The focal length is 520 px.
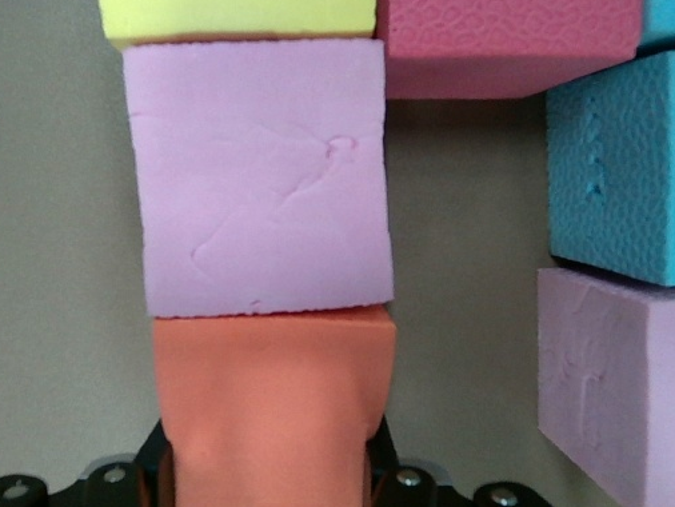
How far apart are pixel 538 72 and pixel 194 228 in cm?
10.1

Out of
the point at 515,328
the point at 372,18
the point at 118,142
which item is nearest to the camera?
the point at 372,18

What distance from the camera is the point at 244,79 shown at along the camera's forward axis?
11.6cm

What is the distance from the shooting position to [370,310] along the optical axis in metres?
0.134

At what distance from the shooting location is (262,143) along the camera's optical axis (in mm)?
118

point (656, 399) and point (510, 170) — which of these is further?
point (510, 170)

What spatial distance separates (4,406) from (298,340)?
5.02 inches

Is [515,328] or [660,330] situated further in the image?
[515,328]

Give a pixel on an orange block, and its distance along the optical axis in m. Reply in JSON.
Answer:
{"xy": [274, 428], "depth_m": 0.131}

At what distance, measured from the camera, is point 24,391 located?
0.590 feet

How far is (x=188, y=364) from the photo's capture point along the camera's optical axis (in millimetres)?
126

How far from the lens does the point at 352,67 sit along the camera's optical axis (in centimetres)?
11.8

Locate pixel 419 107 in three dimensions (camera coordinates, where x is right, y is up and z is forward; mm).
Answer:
(28, 51, 181)

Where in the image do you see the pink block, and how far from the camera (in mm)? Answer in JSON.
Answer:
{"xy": [263, 174], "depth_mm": 119}

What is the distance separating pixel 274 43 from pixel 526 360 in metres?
0.149

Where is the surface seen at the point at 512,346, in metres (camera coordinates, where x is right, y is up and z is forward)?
(0.066, -0.035, 0.198)

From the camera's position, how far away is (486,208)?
0.189 meters

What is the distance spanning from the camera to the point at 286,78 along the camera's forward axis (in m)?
0.117

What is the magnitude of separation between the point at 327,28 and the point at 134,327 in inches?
4.83
